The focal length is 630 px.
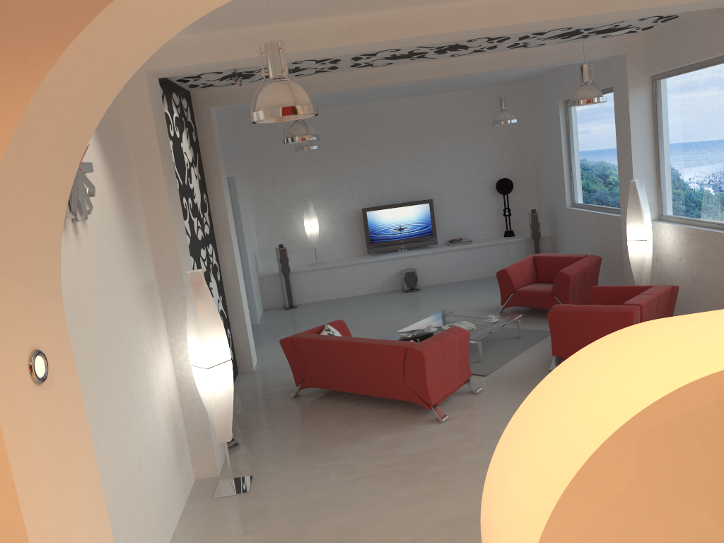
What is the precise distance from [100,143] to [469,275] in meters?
8.60

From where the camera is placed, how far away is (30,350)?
71.4 inches

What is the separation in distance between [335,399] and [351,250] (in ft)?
19.0

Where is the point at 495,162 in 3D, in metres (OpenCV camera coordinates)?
(2.57, -2.09, 12.09)

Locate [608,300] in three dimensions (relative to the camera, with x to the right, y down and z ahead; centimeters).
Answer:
(276, 32, 701)

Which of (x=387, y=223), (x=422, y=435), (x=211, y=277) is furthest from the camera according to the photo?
(x=387, y=223)

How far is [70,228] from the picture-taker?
3440 mm

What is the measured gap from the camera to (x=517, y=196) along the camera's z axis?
1223 cm

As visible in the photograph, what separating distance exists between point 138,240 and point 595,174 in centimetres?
748

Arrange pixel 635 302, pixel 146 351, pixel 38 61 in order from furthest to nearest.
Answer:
pixel 635 302 → pixel 146 351 → pixel 38 61

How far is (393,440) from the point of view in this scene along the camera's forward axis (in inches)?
217

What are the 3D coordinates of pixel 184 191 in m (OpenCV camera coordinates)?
(-1.81, -0.81, 6.37)

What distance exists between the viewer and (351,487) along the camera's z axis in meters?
4.79

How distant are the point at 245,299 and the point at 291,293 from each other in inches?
125

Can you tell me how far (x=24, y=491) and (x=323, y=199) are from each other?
1050 cm

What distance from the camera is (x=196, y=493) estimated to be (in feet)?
16.4

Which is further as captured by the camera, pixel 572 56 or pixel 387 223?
pixel 387 223

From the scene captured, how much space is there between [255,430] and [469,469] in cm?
226

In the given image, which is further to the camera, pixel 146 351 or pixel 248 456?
pixel 248 456

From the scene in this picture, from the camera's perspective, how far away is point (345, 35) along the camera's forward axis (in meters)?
4.76

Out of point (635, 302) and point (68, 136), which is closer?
point (68, 136)

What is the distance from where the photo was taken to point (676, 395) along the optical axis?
1719 mm

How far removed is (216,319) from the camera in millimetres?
4774
